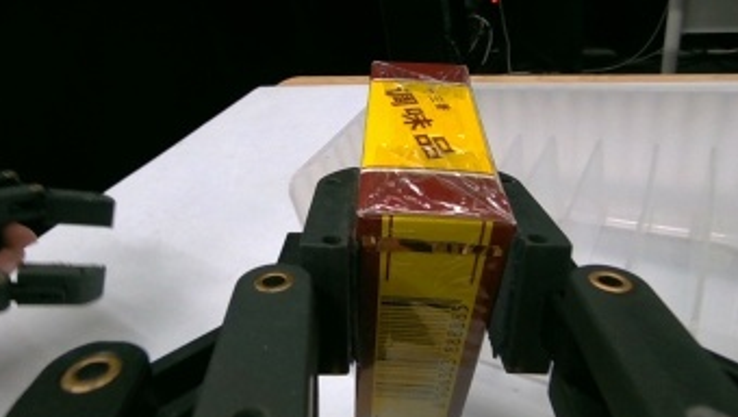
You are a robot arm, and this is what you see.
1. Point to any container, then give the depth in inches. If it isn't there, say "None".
(671, 179), 10.1 inches
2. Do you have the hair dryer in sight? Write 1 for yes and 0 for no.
0
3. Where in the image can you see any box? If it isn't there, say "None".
(424, 135)
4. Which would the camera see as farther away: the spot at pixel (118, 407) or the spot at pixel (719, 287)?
the spot at pixel (719, 287)
